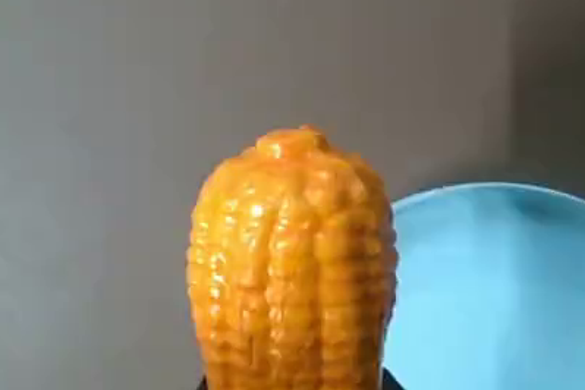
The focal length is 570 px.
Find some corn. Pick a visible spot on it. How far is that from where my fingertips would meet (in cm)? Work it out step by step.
Where the fingertips would meet: at (308, 383), depth ≈ 15.6 cm
Corn: at (293, 254), depth ≈ 10.8 cm
Forward = object depth - fingertip depth = 10.8 - 15.6 = -4.8 cm
Right of the fingertips ≈ 0.0 cm
Down from the fingertips ≈ -4.1 cm
Straight-line distance = √(forward² + right² + down²) = √((-4.8)² + 0.0² + (-4.1)²) = 6.3 cm
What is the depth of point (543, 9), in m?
0.224
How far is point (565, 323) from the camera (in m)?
0.246
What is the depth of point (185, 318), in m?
0.260
